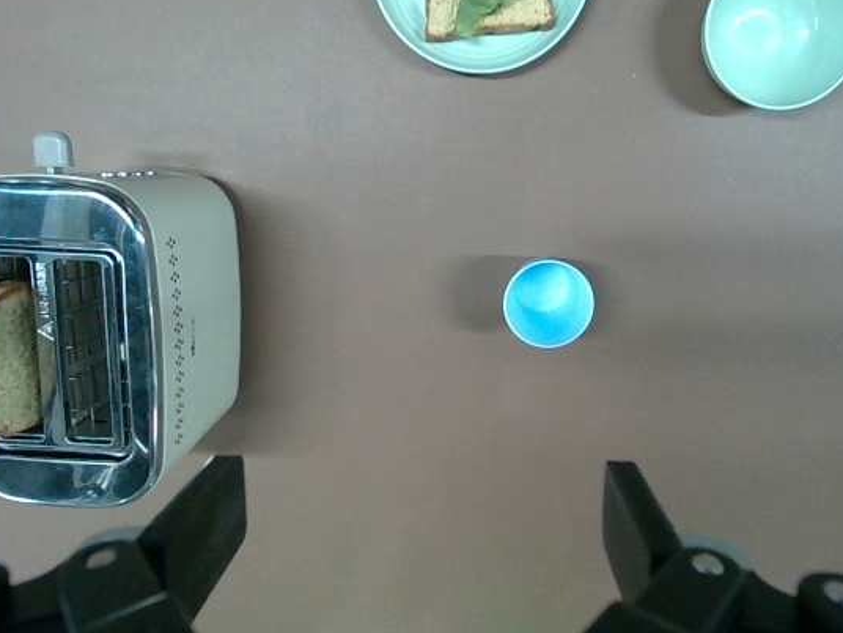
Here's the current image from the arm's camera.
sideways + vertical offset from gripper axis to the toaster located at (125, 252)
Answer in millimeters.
The gripper should go 229 mm left and 47 mm up.

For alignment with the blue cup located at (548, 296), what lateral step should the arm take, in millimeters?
Probably 91 mm right.

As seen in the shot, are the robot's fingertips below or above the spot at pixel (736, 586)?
The robot's fingertips appear above the spot at pixel (736, 586) in the shot.

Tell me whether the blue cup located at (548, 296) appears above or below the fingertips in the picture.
In the picture, the blue cup located at (548, 296) is above the fingertips.

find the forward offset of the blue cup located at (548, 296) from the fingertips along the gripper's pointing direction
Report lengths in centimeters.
About 43.3 cm.

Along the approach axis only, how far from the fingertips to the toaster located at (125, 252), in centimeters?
About 26.8 cm.

